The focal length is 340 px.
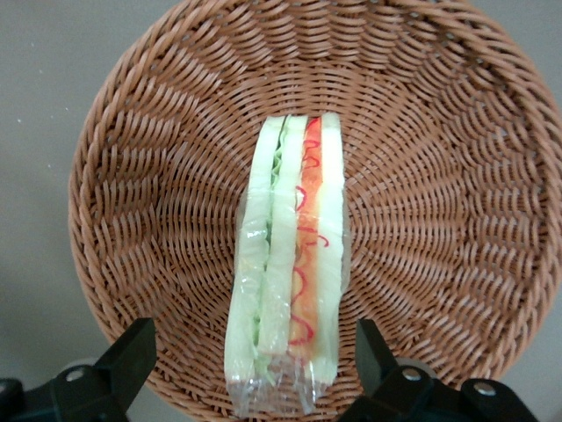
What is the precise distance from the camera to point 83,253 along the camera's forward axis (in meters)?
0.21

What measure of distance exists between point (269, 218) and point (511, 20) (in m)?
0.21

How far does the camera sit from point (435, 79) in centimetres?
20.7

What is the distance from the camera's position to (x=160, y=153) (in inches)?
9.06

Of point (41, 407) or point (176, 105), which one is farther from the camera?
point (176, 105)

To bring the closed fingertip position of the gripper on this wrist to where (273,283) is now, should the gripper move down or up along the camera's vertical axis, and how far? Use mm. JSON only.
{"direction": "up", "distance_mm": 23}

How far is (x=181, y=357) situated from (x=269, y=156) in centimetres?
15.2

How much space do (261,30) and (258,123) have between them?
5.6 centimetres

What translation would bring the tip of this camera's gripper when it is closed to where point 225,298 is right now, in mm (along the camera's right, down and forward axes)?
(-31, 9, 89)

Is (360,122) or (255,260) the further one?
(360,122)

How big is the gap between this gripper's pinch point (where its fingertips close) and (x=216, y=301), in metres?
0.10

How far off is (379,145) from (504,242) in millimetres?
101

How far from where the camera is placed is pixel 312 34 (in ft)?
0.67

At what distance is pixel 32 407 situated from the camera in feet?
0.32

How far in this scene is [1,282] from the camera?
0.876 ft

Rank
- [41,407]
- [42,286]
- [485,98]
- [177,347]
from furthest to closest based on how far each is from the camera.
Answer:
1. [42,286]
2. [177,347]
3. [485,98]
4. [41,407]

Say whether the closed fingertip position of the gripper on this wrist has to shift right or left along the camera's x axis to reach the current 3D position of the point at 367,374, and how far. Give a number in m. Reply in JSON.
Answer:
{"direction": "right", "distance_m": 0.043}

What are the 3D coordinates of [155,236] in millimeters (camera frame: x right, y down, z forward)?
(-92, 15, 245)

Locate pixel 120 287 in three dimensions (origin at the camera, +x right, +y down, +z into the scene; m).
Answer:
(-0.106, 0.047, 0.220)

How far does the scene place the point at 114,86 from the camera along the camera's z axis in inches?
7.33

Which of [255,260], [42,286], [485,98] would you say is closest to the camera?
[255,260]

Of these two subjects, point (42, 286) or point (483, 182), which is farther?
point (42, 286)

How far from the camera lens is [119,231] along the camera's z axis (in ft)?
0.72

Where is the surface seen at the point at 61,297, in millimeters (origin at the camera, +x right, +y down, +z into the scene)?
(-176, 65, 268)

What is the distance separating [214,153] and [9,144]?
15.4 centimetres

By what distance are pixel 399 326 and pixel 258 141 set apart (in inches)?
6.79

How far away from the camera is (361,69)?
0.728 feet
